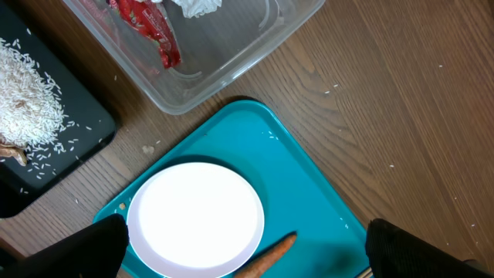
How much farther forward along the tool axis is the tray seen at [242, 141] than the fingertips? 24 cm more.
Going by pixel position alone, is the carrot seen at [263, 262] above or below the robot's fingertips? The carrot seen at [263, 262] appears below the robot's fingertips in the photo.
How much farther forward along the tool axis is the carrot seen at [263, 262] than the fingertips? 19 cm more.
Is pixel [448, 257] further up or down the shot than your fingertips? In the shot, pixel [448, 257] appears further down.
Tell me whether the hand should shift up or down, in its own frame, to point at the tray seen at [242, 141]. You'd move down.
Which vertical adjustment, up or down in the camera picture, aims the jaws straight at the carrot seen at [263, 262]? Down in the wrist-cam view.
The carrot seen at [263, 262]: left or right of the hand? Right, judging by the image.
